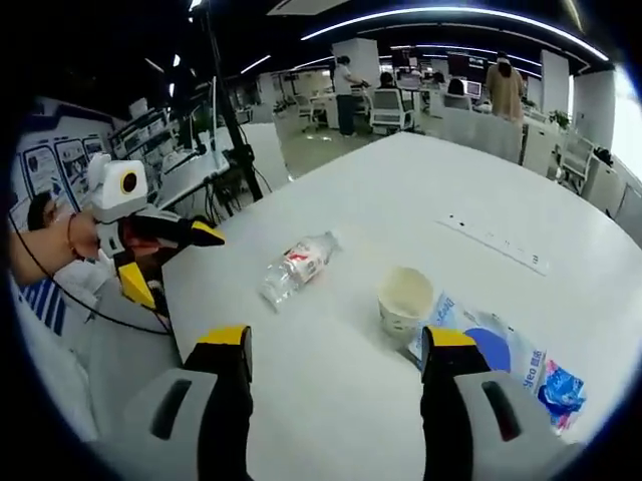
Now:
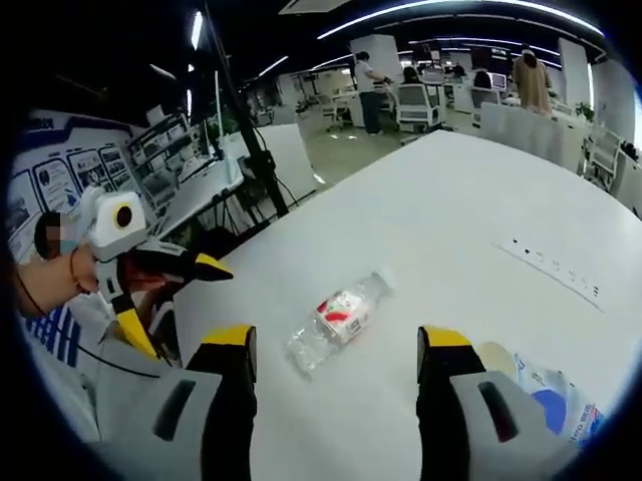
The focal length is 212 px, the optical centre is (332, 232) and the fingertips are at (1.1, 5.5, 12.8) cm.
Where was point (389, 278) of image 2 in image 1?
[339, 239]
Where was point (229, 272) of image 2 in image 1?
[221, 238]
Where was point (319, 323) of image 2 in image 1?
[284, 267]
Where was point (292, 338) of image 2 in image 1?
[263, 281]
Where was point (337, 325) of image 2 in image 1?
[297, 263]
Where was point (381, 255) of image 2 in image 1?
[336, 224]
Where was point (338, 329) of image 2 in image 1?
[298, 266]
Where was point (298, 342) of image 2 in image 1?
[267, 284]
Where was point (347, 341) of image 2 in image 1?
[306, 280]
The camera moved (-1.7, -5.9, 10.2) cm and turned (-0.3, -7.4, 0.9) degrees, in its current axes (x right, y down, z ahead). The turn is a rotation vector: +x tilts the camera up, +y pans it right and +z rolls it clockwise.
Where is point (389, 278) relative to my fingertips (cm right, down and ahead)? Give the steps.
In image 1: (339, 239)
Lens distortion: small
Without the rotation = (339, 239) rotated by (0.3, 7.4, -0.9) degrees = (367, 238)
Shift in y = 238 − 278 = -40 px
Pixels from centre = 238 − 232 = 6 px
Depth = (focal length × move down − pixels from centre × move ahead) ÷ shift = (212 × (-5.9) − 6 × 10.2) ÷ (-40) = (-1250.8 − 61.2) ÷ (-40) = -1312 ÷ (-40) = 32.8 cm
Right of the camera ≈ 9.1 cm
Down from the camera ≈ 7.4 cm
Offset = (right, down, depth) − fingertips = (9.1, 7.4, 32.8) − (1.1, 5.5, 12.8) = (8.0, 1.9, 20.0) cm
If I closed now, would that point be between the fingertips? no
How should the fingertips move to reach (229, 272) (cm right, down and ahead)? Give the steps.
In image 1: (221, 238)
Lens distortion: too large to triangulate
Depth ≈ 21.6 cm
Right of the camera ≈ -11.6 cm
Down from the camera ≈ 4.5 cm
Offset = (right, down, depth) − fingertips = (-11.6, 4.5, 21.6) − (1.1, 5.5, 12.8) = (-12.7, -1.0, 8.8) cm
If I closed now, would that point be between the fingertips? no
